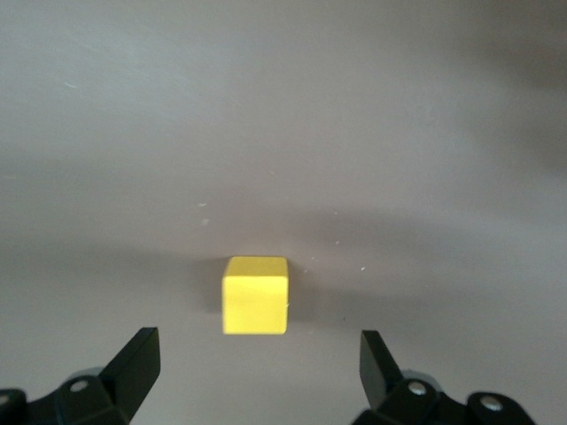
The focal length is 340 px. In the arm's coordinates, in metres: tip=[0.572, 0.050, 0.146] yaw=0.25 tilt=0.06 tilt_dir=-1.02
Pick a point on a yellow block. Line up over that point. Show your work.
Yellow block: at (254, 281)
Where the gripper would land: (269, 253)
Error right in the picture ≈ -0.010 m
Error up in the picture ≈ -0.009 m
Picture right, in the arm's axes = (cos(yaw), sin(yaw)) = (cos(0.25), sin(0.25)) = (0.969, 0.247)
Picture up, in the arm's axes = (-sin(yaw), cos(yaw)) = (-0.247, 0.969)
Move = error right × picture right + error up × picture up = -0.010 × (0.969, 0.247) + (-0.009) × (-0.247, 0.969) = (-0.007, -0.011) m
Target = tip + move = (0.572, 0.050) + (-0.007, -0.011) = (0.565, 0.039) m
Length of the move = √((-0.007)² + (-0.011)²) = 0.013 m
Lined up to begin with (within 0.02 m)? 0.013 < 0.02, so yes
